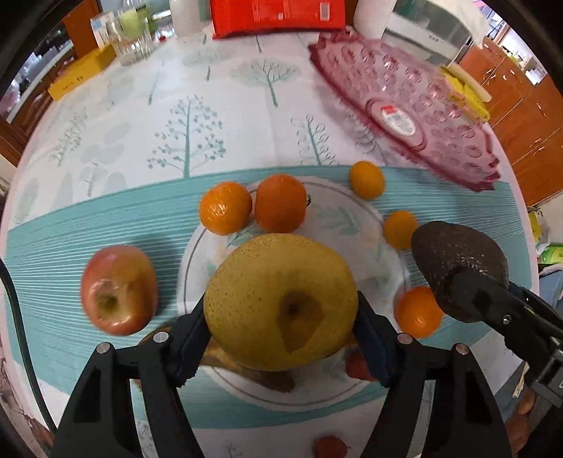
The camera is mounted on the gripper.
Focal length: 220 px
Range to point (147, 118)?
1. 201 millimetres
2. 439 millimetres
1
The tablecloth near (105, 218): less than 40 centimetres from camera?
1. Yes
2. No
1
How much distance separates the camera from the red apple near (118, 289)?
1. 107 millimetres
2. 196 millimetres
1
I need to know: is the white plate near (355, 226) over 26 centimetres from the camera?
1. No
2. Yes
1
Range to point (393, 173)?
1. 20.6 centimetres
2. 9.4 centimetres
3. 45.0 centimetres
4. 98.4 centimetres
1
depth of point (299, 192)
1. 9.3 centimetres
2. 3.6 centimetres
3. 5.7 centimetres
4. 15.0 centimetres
4
